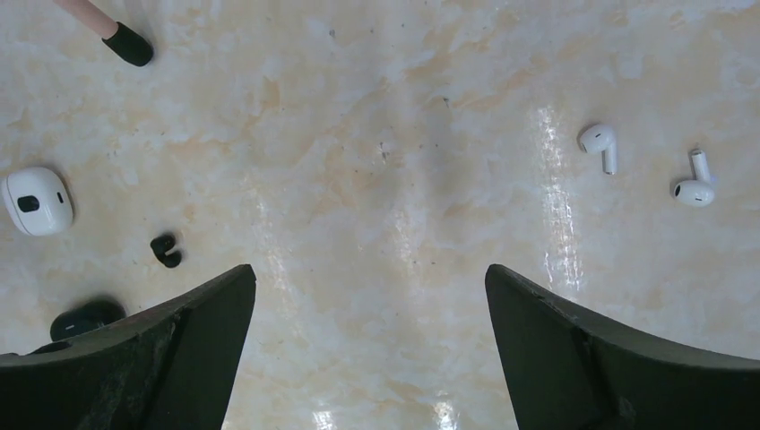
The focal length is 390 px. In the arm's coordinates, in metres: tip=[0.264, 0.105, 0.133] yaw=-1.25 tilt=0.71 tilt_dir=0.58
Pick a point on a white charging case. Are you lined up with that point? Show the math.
White charging case: pixel (38, 202)
Going straight down, the gripper lands at: (409, 215)
Gap right in the image ≈ -0.286 m
Gap up in the image ≈ 0.002 m
Image right, in the arm's axes = (cos(yaw), sin(yaw)) = (cos(-1.25), sin(-1.25)) = (0.315, -0.949)
Image up, in the arm's axes = (-sin(yaw), cos(yaw)) = (0.949, 0.315)
Move = gap right × image right + gap up × image up = -0.286 × (0.315, -0.949) + 0.002 × (0.949, 0.315) = (-0.088, 0.272) m
Target = tip + move = (0.264, 0.105) + (-0.088, 0.272) = (0.176, 0.377) m
Length of the move = √((-0.088)² + 0.272²) = 0.286 m
Lined up (within 0.02 m)? 0.286 ≥ 0.02, so no
